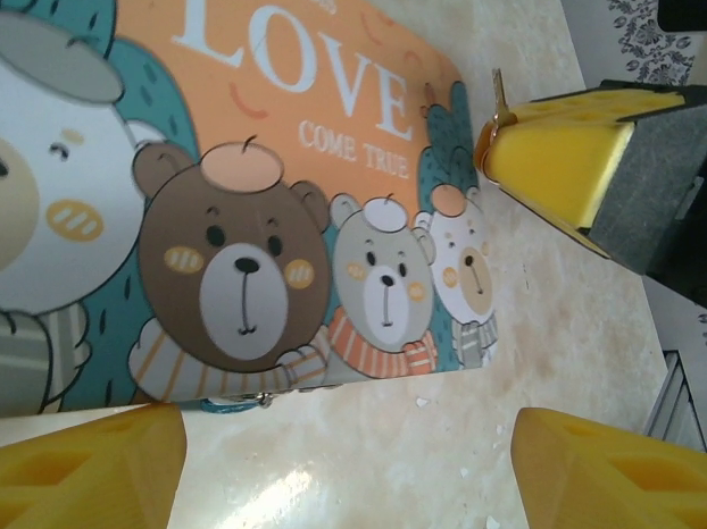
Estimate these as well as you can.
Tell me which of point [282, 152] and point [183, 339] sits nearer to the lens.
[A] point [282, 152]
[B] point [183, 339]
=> [B] point [183, 339]
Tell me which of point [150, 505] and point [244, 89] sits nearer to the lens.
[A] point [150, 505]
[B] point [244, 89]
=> [A] point [150, 505]
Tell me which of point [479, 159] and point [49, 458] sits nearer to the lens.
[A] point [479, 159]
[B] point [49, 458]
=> [B] point [49, 458]
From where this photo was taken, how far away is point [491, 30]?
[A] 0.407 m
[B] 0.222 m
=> [A] 0.407 m
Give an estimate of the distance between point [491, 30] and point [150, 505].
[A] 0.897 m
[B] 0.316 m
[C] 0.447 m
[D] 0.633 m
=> [C] 0.447 m
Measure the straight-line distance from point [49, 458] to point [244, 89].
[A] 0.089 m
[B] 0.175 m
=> [A] 0.089 m
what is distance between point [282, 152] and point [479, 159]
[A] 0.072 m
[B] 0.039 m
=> [A] 0.072 m
